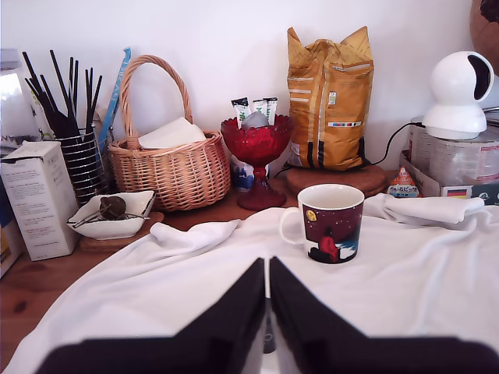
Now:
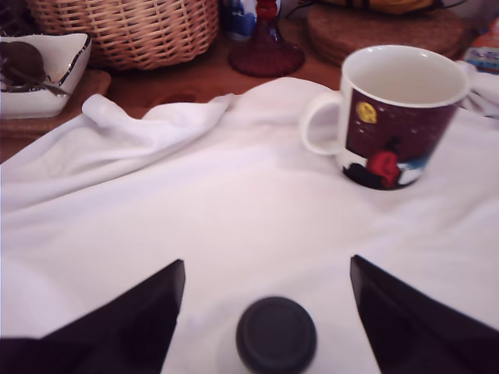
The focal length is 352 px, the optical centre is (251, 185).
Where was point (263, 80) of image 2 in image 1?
[258, 211]
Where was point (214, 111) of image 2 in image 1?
[229, 227]
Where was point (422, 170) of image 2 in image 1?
[353, 249]
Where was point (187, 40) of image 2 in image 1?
[211, 192]
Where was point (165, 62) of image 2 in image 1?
[197, 205]
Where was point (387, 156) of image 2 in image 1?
[327, 239]
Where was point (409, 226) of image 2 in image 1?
[346, 278]
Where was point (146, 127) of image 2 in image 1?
[189, 236]
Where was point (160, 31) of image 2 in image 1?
[196, 187]
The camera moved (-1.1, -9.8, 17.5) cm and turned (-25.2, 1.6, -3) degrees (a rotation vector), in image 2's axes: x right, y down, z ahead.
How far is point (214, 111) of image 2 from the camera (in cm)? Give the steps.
In image 1: (229, 227)
Lens distortion: small
With the camera's turn undone = (229, 227) rotated by (25.2, -1.6, 3) degrees = (220, 66)
Disparity in y = 66 - 111 = -45 px
Pixels from centre = 66 - 185 = -119 px
Depth = (focal length · move down - pixels from centre · move ahead) / disparity = (352 · (-9.8) - (-119) · 17.5) / (-45) = (-3449.6 - (-2082.5)) / (-45) = -1367.1 / (-45) = 30.4 cm
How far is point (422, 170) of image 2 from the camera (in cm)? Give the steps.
In image 1: (353, 249)
Lens distortion: small
With the camera's turn undone = (353, 249) rotated by (25.2, -1.6, 3) degrees = (344, 97)
Disparity in x = 344 - 422 = -78 px
Pixels from centre = 344 - 251 = 93 px
Depth = (focal length · move right - pixels from centre · move ahead) / disparity = (352 · (-1.1) - 93 · 17.5) / (-78) = (-387.2 - 1627.5) / (-78) = -2014.7 / (-78) = 25.8 cm
